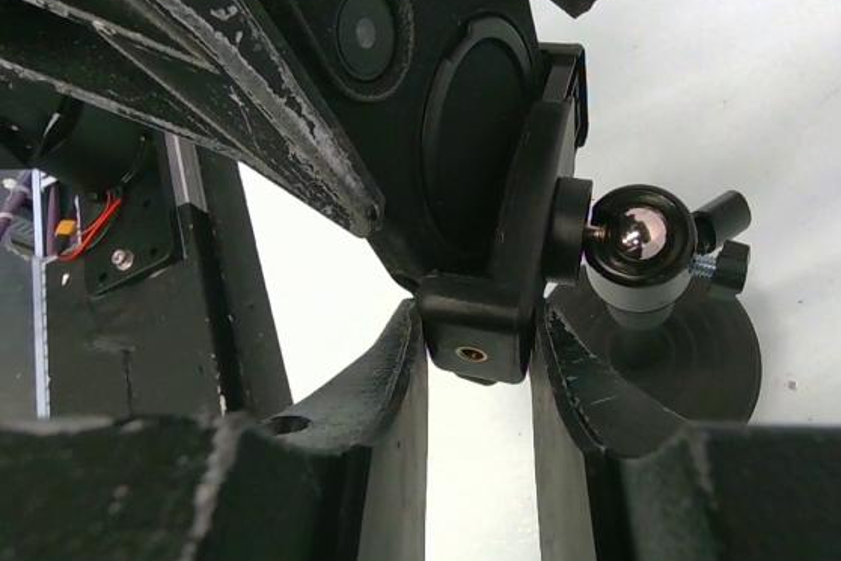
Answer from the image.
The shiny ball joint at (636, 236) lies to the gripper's right.
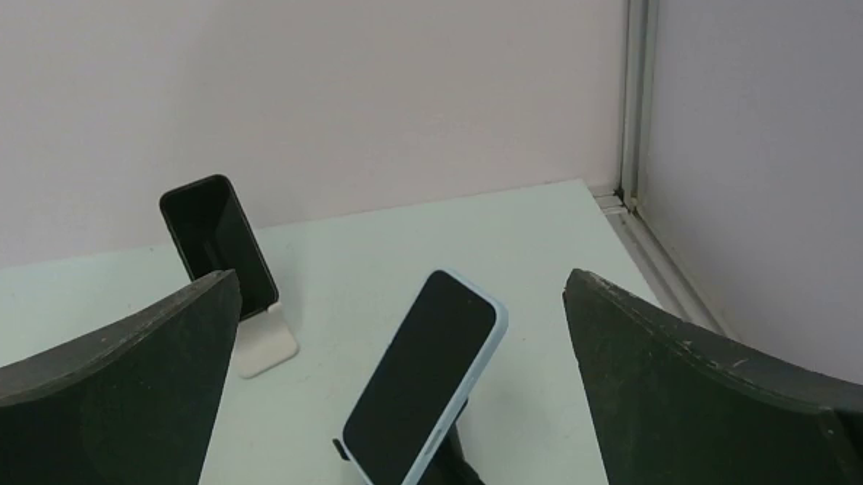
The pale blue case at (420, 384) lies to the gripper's right.
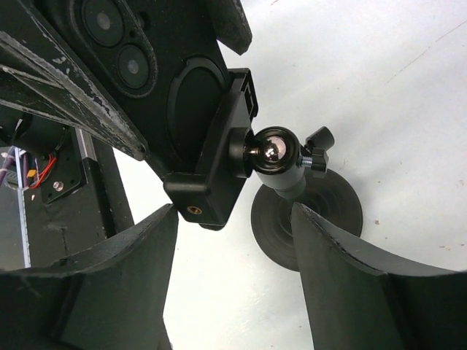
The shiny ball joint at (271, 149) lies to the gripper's right.
